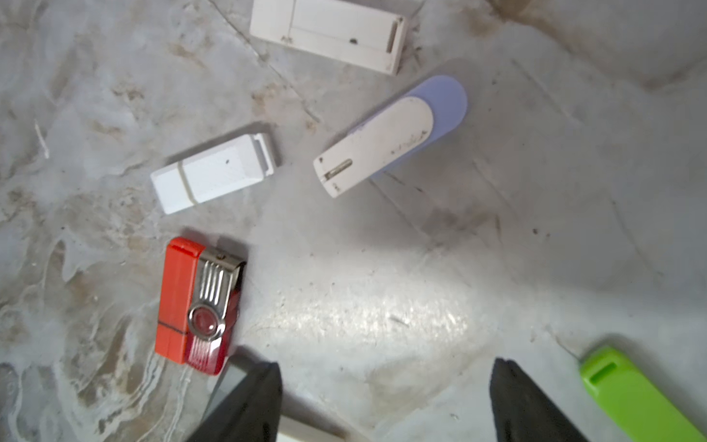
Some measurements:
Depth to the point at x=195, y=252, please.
approx. 15.2 centimeters
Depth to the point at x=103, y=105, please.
approx. 15.6 centimeters
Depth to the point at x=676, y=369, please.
approx. 10.9 centimeters
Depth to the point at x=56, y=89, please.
approx. 16.2 centimeters
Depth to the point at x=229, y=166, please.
approx. 13.5 centimeters
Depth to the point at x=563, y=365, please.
approx. 12.1 centimeters
